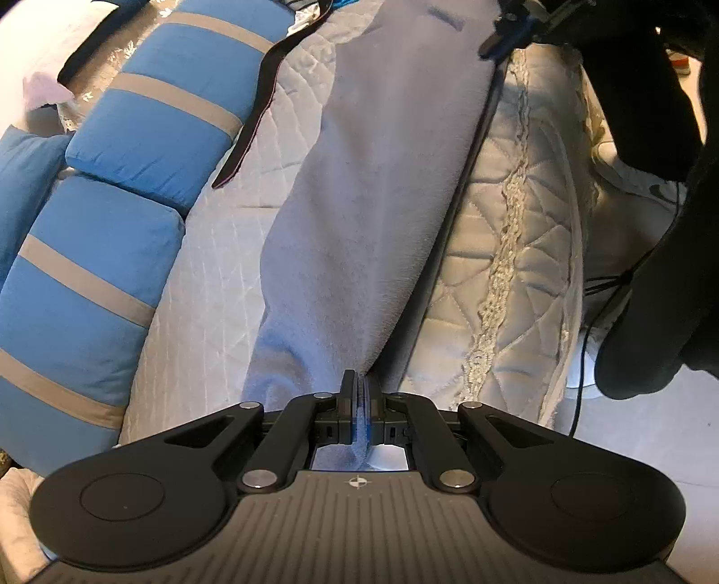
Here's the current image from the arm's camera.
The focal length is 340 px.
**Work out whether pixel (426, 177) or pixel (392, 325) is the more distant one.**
pixel (426, 177)

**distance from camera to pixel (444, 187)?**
19 centimetres

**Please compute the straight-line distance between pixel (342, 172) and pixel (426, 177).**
7 centimetres

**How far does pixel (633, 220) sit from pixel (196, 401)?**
75 centimetres

